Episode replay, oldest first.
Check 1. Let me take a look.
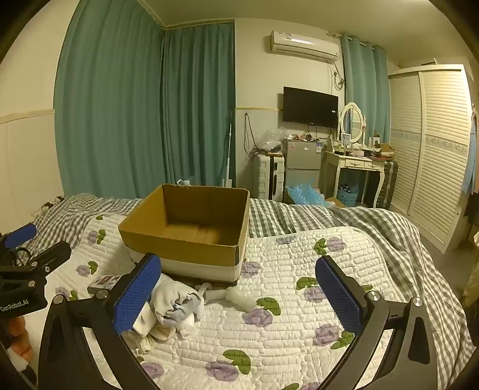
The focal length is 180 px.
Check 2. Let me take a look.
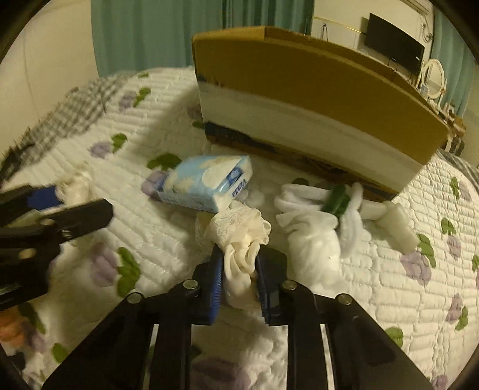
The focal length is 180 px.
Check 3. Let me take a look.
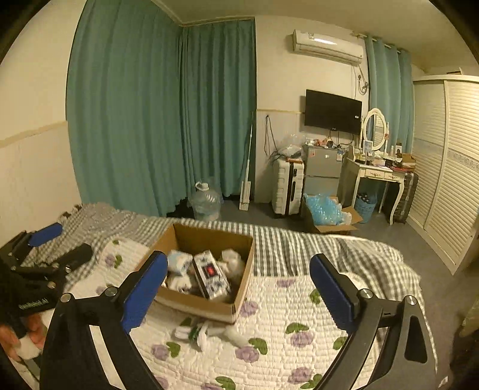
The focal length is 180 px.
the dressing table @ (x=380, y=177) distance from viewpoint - 1.48 m.
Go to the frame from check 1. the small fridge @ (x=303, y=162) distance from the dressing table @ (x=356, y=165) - 0.63 m.
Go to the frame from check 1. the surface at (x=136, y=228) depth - 0.30 m.
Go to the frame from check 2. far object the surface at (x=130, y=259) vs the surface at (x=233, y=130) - The surface at (x=233, y=130).
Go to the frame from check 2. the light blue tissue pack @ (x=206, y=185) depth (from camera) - 0.12 m.
